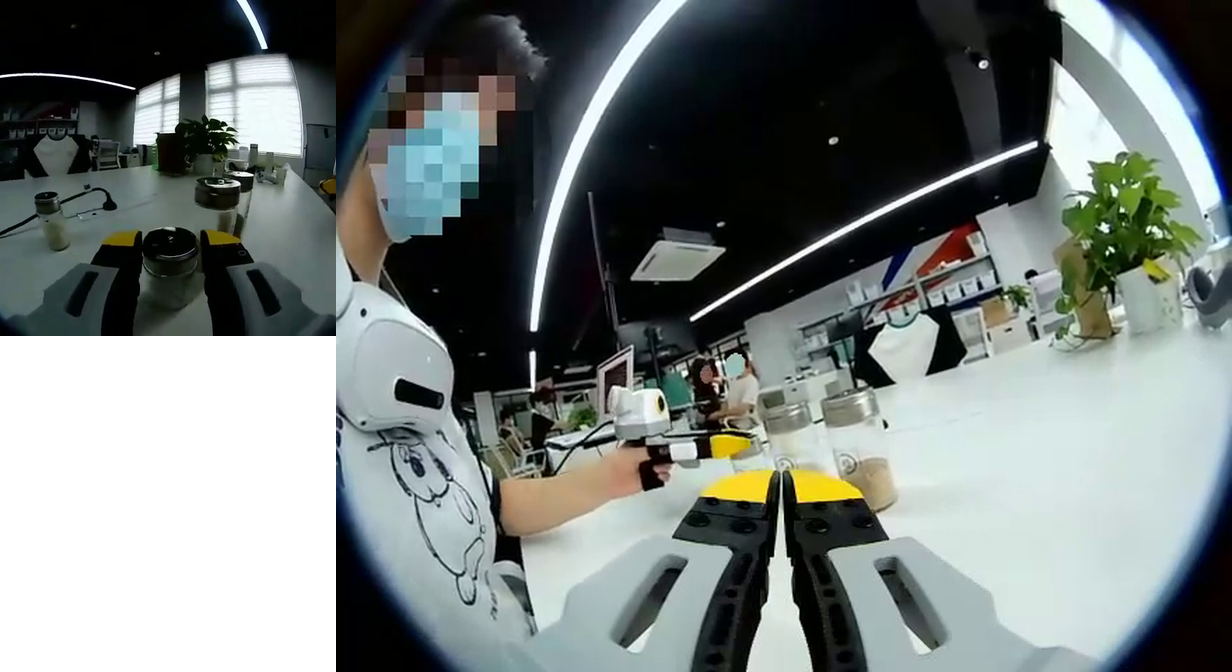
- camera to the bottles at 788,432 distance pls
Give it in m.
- 0.30 meters
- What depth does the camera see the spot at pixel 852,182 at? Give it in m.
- 3.17 meters
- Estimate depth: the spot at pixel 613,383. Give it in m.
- 0.90 meters
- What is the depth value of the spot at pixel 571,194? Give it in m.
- 1.97 meters
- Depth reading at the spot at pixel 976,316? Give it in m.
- 2.11 meters
